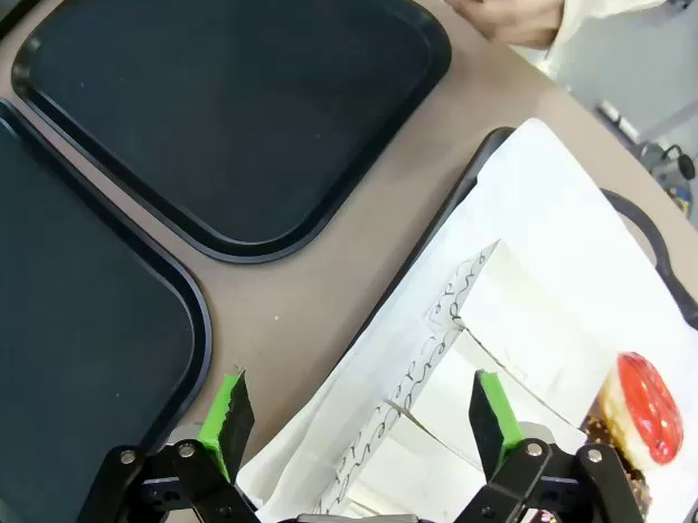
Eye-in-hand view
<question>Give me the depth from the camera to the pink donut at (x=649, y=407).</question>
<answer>Roughly 19.7 centimetres</answer>
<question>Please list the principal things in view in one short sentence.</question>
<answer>The view includes dark trays, a tan table, white paper, a white box, a red-glazed pastry, part of a person's hand, and a black gripper with green tips.</answer>
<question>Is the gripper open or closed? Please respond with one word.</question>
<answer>Open.</answer>
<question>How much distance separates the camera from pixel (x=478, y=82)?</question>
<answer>Roughly 29.8 centimetres</answer>
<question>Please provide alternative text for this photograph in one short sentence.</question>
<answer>A robotic gripper is positioned above a table holding dark trays and an open white box beside a red-glazed pastry.</answer>
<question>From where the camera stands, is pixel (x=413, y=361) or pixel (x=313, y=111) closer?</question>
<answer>Pixel (x=413, y=361)</answer>
